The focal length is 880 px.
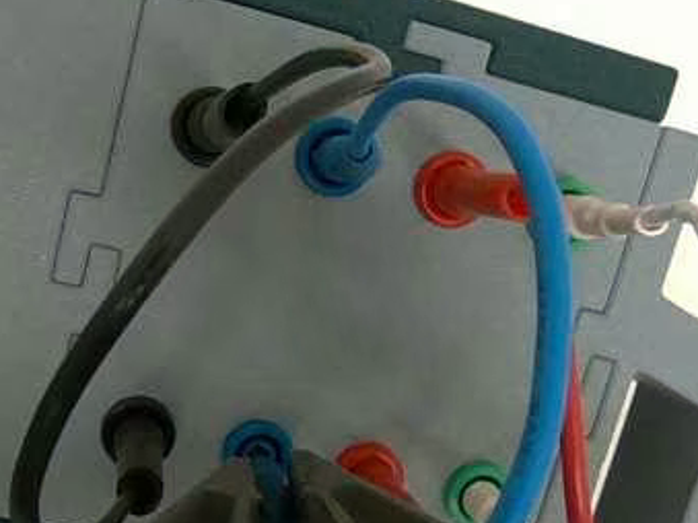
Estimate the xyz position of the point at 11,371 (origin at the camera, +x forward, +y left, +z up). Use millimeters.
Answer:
(149, 60, -20)

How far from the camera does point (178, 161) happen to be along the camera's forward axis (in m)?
0.153

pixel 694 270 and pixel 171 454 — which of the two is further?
pixel 694 270

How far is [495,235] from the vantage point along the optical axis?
6.75 inches

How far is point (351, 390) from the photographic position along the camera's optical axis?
0.550ft

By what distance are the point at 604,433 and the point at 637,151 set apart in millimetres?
56

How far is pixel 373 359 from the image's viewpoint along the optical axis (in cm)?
16.8

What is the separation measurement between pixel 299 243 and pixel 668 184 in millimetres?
72

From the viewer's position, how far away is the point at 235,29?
152 mm

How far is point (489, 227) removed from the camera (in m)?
0.171

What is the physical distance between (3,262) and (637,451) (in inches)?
5.77

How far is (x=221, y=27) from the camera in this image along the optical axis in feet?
0.498

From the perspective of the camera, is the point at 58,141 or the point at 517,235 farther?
the point at 517,235

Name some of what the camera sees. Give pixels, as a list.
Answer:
- blue wire (559,311)

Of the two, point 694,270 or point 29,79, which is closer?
point 29,79

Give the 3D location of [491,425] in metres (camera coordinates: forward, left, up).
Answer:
(0.177, -0.027, -0.033)

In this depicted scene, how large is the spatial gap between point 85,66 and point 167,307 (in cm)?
4.4

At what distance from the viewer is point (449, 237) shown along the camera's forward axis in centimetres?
16.9
